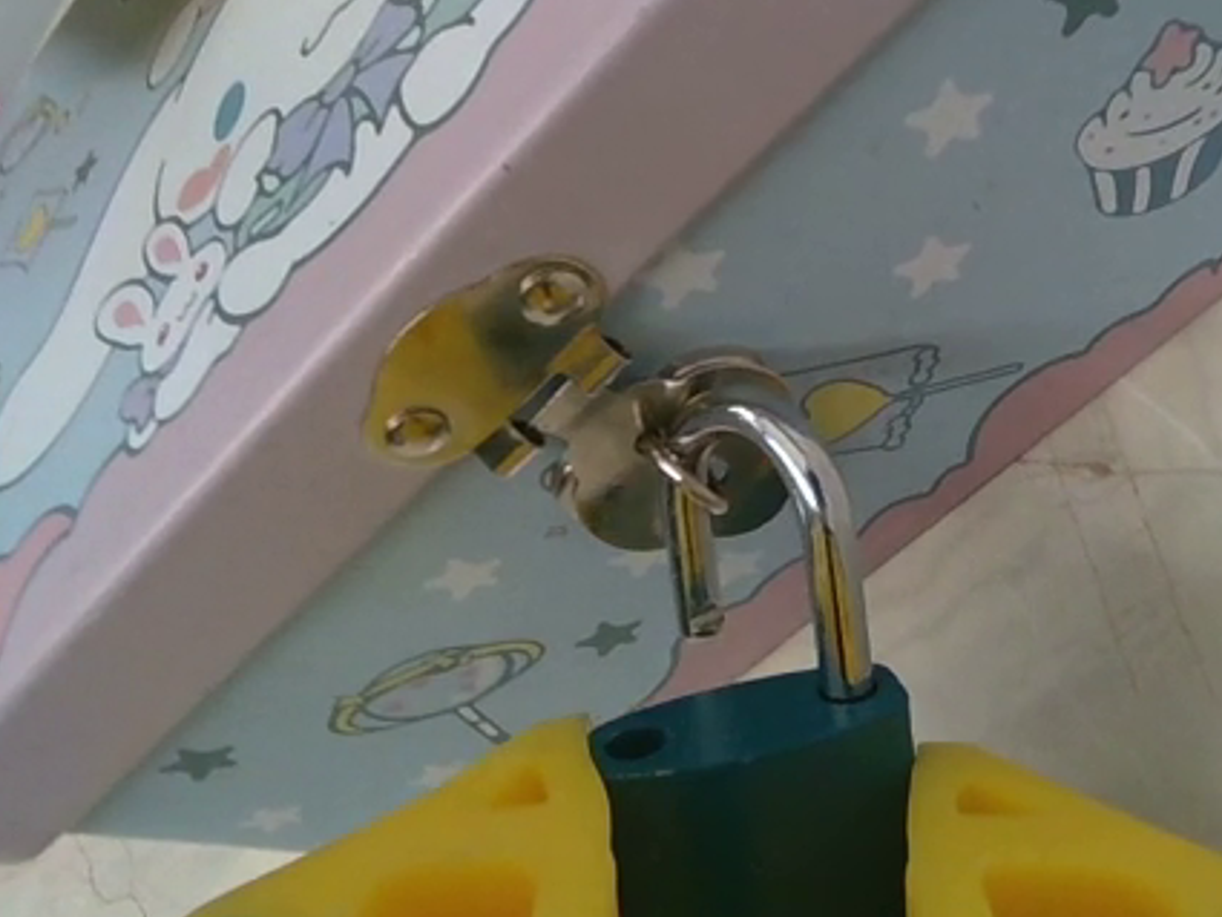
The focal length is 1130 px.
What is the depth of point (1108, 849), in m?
0.071
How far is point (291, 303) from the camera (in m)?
0.088
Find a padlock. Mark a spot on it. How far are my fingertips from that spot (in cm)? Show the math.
Where the fingertips would meet: at (766, 803), depth ≈ 9.3 cm
Padlock: at (757, 791), depth ≈ 7.7 cm
Ahead = object depth - fingertip depth = 7.7 - 9.3 = -1.6 cm
Right of the fingertips ≈ -0.1 cm
Down from the fingertips ≈ -0.7 cm
Total distance = sqrt(ahead^2 + right^2 + down^2) = sqrt((-1.6)^2 + (-0.1)^2 + (-0.7)^2) = 1.7 cm
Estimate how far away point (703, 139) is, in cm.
7.9
